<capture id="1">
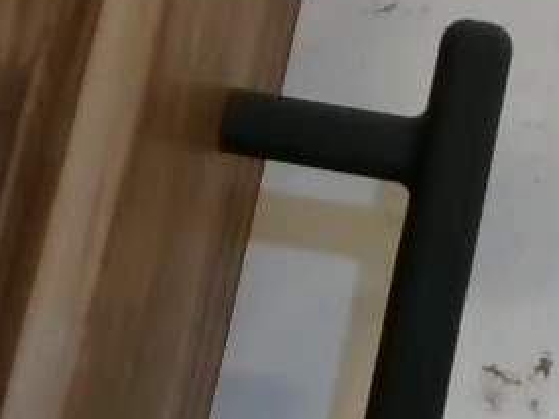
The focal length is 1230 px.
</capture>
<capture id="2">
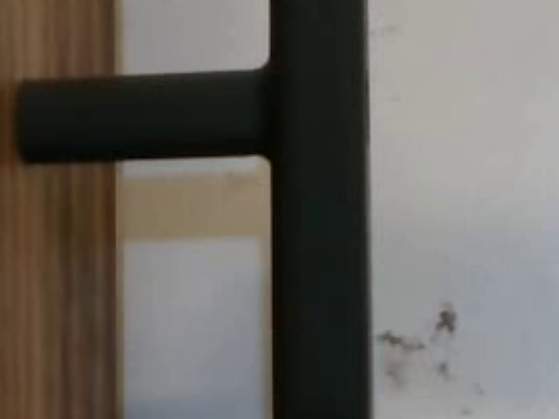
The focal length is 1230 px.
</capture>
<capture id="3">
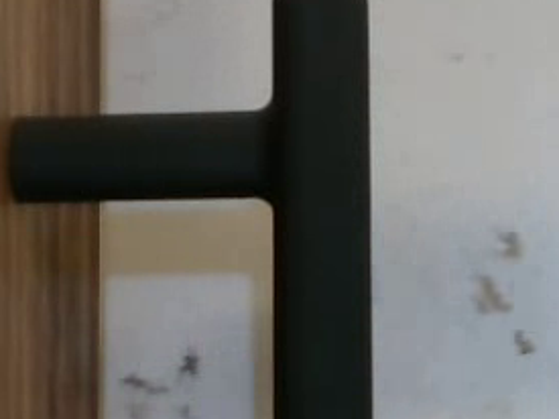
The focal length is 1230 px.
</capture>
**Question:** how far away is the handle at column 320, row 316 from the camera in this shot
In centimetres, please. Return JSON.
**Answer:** {"answer_cm": 16.9}

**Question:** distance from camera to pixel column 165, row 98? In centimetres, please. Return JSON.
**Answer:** {"answer_cm": 26.6}

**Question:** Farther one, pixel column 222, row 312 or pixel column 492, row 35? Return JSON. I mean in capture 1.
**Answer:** {"answer": "pixel column 222, row 312"}

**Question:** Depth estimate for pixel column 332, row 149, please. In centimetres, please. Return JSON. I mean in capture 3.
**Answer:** {"answer_cm": 17.3}

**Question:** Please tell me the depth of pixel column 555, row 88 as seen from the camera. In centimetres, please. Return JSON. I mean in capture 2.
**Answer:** {"answer_cm": 25.4}

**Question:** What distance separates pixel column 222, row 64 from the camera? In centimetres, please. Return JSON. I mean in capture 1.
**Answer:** {"answer_cm": 24.7}

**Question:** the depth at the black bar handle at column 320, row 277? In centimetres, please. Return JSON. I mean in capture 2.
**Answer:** {"answer_cm": 17.4}

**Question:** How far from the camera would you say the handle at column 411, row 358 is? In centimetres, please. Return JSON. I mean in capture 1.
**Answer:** {"answer_cm": 23.1}

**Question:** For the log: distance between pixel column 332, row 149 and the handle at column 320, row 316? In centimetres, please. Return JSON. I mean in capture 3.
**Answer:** {"answer_cm": 2.4}

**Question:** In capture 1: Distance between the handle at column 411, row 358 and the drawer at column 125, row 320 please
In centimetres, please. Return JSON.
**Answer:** {"answer_cm": 5.6}

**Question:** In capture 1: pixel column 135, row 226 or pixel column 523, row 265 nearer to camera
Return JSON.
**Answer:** {"answer": "pixel column 135, row 226"}

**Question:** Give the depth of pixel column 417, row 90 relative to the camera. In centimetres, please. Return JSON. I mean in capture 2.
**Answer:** {"answer_cm": 25.9}

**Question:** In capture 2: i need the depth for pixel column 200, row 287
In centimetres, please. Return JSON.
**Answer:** {"answer_cm": 26.1}

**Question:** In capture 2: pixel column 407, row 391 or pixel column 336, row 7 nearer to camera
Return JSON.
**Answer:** {"answer": "pixel column 336, row 7"}

